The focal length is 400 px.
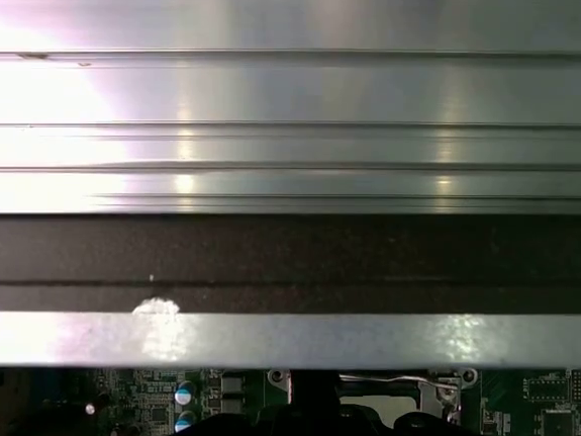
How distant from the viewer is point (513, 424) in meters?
0.193

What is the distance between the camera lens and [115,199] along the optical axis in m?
0.225

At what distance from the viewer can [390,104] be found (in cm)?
21.8

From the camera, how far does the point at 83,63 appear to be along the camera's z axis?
21.9 cm

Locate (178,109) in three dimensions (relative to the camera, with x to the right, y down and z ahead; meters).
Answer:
(-0.061, -0.059, 0.220)

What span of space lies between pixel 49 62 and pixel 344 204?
7.10 inches

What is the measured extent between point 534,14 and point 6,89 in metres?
0.288

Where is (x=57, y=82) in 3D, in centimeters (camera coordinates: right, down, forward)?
(-12.8, -7.4, 22.0)

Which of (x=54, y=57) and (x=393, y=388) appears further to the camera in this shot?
(x=54, y=57)

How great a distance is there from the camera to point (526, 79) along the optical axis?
21.5cm

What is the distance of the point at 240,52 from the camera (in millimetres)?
218

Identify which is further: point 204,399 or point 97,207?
point 97,207

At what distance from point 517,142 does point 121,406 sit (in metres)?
0.248

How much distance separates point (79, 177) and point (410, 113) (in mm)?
187

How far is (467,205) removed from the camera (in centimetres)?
22.2

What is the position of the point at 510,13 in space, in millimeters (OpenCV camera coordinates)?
(117, -108, 213)

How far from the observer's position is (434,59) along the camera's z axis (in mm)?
216

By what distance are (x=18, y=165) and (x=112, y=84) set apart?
0.232 ft

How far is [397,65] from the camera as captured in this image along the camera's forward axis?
0.217 m

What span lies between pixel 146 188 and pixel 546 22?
0.234 metres
